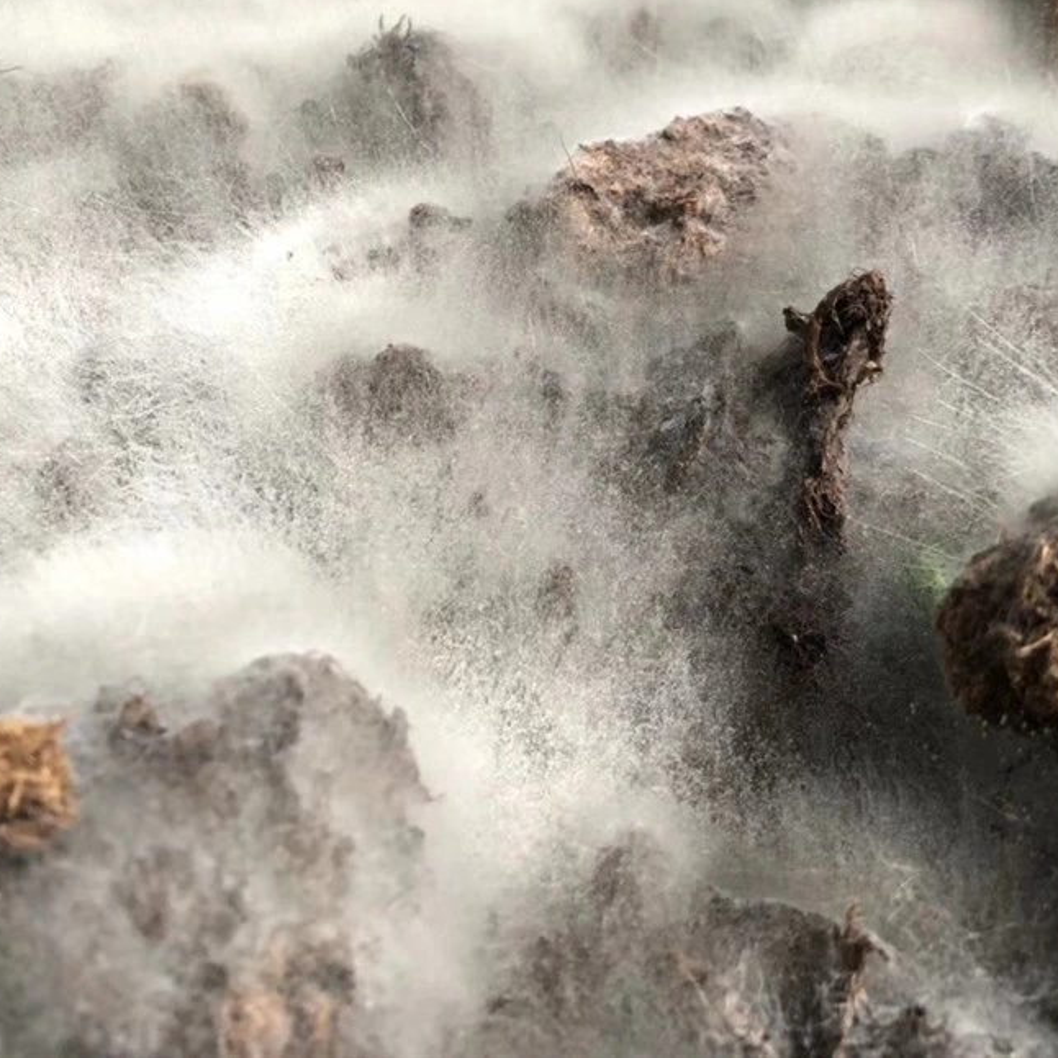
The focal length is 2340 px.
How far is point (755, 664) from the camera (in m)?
0.20
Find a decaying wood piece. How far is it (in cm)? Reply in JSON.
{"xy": [834, 392], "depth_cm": 20.3}
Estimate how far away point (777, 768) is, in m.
0.19
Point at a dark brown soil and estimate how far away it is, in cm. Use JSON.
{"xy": [662, 194], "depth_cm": 22.6}
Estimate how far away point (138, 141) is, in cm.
24.4
